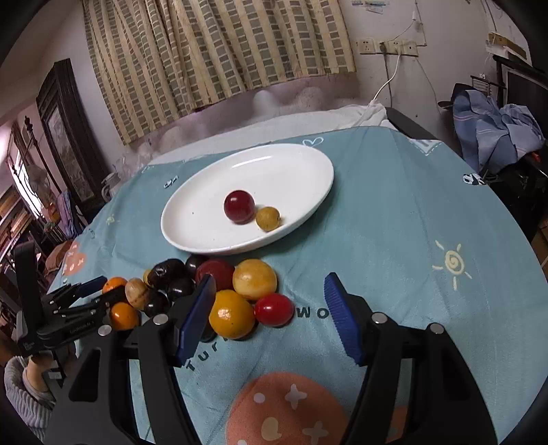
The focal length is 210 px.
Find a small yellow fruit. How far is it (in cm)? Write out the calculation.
Position in the image: (268, 218)
Endpoints: (256, 222), (279, 215)
Size in pixels = √((279 - 256)² + (222 - 215)²) = 24 px
True size ≈ 2.7 cm
Distance from the camera = focal length · true size / size in pixels = 210 · 2.7 / 24 = 23.6 cm
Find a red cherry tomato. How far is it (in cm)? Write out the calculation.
Position in the image: (274, 309)
Endpoints: (254, 314), (294, 306)
Size in pixels = √((294 - 254)² + (314 - 306)²) = 41 px
True size ≈ 3.2 cm
Distance from the camera = focal length · true size / size in pixels = 210 · 3.2 / 41 = 16.4 cm
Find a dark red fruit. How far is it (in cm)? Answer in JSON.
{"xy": [239, 206], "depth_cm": 25.0}
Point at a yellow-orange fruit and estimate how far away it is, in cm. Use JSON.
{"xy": [232, 318], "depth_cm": 14.8}
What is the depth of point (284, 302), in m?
0.156
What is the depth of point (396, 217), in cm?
18.5
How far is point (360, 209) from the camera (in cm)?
21.9
